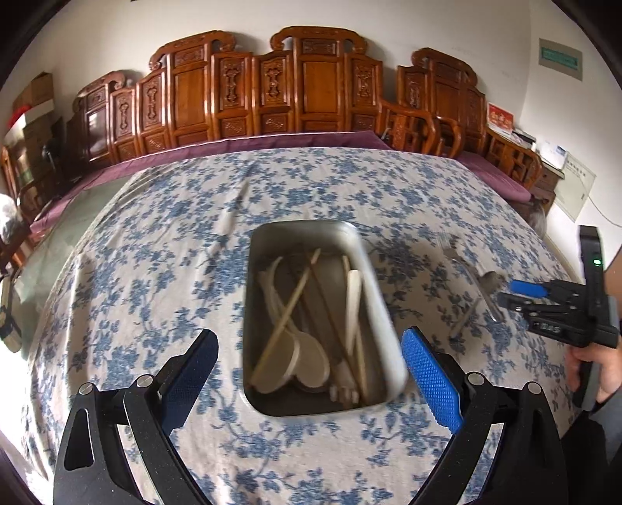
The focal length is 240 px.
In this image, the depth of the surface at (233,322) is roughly twenty-four centimetres.
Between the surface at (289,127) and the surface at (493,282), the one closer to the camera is the surface at (493,282).
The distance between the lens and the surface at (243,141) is one hundred one centimetres.
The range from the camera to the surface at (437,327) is twenty-four centimetres.
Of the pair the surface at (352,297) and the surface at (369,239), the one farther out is the surface at (369,239).
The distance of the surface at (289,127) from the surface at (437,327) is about one hundred twenty-one centimetres.
